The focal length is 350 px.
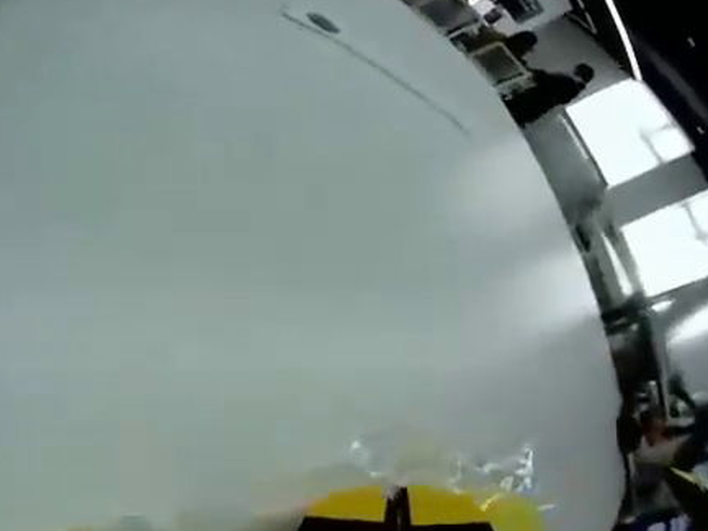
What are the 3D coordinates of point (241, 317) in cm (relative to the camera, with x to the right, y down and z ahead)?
(-4.2, 1.8, 12.3)

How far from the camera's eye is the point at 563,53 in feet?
14.261

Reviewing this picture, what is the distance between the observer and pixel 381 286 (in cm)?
18.0

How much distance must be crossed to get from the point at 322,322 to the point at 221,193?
0.072 metres

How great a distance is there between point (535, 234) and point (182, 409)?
0.471 metres

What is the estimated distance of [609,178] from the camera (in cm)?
371.4

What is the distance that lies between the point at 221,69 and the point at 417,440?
0.235 metres

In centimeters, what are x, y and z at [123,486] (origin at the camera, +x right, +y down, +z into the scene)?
(-7.2, 6.0, 6.9)

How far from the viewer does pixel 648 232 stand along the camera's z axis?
320.9 cm

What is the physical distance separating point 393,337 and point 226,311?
3.34 inches

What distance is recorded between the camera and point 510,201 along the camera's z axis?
0.423m

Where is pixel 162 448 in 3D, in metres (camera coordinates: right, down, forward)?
(-0.061, 0.052, 0.084)

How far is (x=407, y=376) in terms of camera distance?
0.535 ft

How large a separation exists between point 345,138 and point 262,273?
12.7cm

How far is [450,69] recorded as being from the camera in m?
0.587

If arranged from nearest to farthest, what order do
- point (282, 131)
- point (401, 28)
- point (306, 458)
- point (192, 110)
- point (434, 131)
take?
point (306, 458) → point (192, 110) → point (282, 131) → point (434, 131) → point (401, 28)

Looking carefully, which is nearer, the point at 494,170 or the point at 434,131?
the point at 434,131

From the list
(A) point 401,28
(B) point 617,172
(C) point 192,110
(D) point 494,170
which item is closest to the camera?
(C) point 192,110

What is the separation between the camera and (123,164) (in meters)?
0.115

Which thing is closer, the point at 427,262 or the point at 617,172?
the point at 427,262

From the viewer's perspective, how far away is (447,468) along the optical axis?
0.149 metres

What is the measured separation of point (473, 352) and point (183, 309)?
0.571 ft

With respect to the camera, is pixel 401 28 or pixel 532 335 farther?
pixel 401 28
